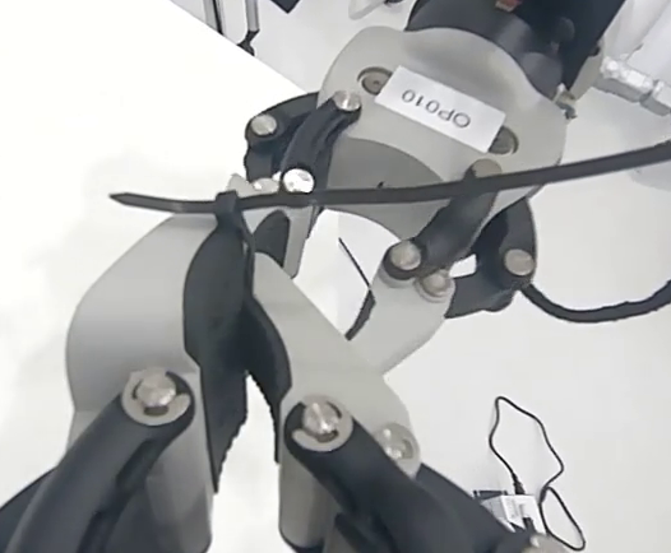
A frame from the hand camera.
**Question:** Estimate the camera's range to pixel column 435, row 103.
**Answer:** 18.1 centimeters

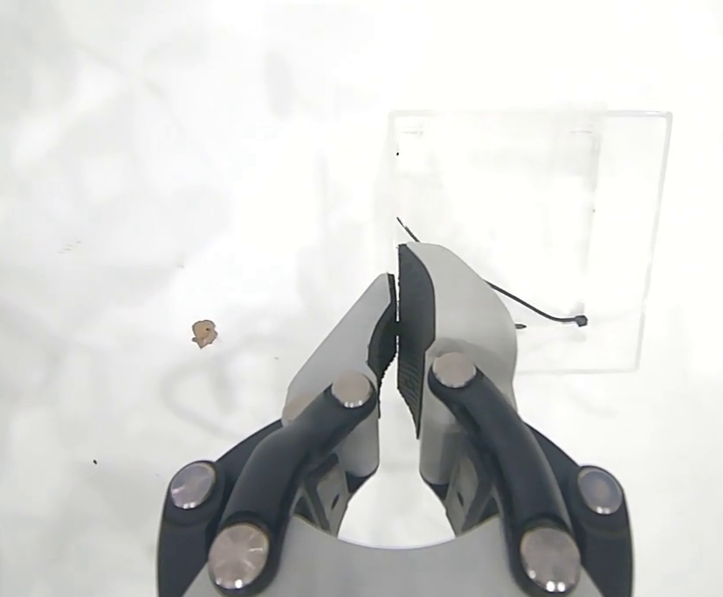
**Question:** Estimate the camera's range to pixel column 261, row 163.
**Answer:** 17.9 centimeters

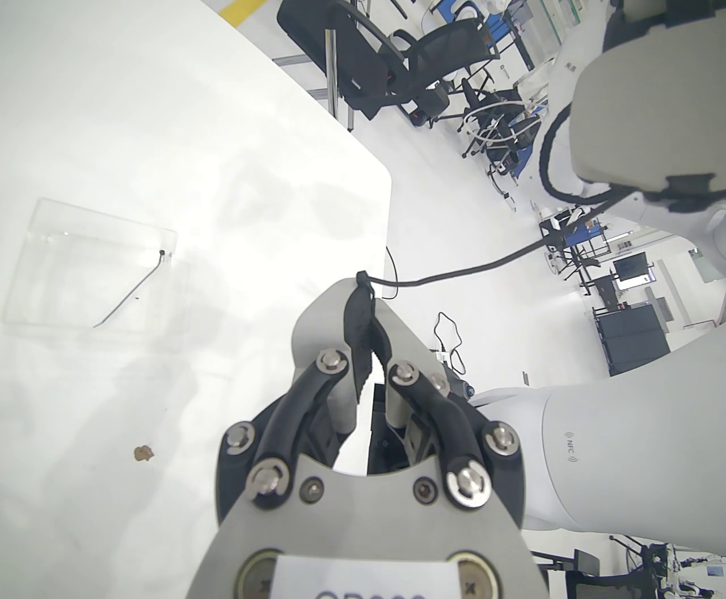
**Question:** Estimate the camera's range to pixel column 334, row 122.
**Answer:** 50.6 centimeters

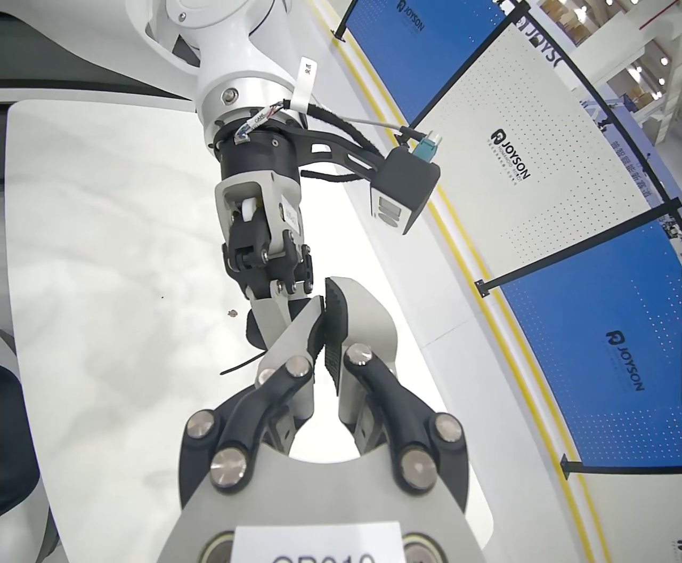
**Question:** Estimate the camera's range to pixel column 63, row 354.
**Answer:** 27.2 centimeters

